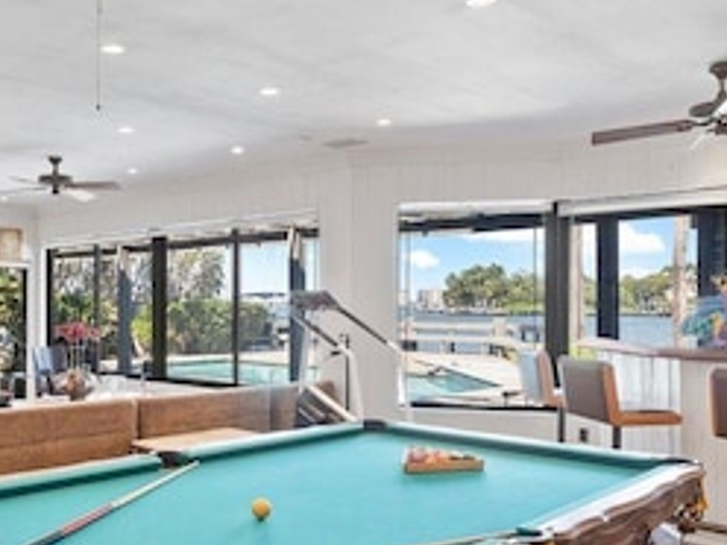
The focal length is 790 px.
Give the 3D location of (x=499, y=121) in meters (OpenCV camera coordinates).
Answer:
(0.95, -1.14, 6.41)

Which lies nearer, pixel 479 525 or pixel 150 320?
pixel 479 525

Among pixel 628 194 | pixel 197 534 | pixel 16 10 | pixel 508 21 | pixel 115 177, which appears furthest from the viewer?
pixel 115 177

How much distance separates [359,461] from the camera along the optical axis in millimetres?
3108

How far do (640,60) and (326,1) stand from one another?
82.0 inches

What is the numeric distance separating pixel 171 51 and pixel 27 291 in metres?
7.47

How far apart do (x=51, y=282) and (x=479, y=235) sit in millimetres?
6302

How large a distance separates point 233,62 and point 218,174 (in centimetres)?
406

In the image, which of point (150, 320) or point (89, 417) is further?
point (150, 320)

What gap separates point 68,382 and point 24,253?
4.89 m

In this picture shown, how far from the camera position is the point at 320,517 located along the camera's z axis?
2.28 m

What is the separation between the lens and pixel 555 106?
6.01m

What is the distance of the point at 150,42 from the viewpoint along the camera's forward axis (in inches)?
163

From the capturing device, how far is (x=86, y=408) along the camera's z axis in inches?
199

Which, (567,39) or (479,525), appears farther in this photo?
(567,39)

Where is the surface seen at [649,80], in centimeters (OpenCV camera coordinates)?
(169, -118, 544)

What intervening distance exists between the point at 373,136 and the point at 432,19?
273 cm

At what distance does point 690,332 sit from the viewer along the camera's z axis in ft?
22.8

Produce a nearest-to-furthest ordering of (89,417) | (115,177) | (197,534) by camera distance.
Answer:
(197,534) < (89,417) < (115,177)

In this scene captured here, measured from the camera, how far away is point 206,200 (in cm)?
877

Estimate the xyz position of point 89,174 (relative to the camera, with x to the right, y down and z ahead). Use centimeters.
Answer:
(-306, -108, 831)

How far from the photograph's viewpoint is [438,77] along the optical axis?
5.12m

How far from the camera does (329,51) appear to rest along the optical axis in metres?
4.48
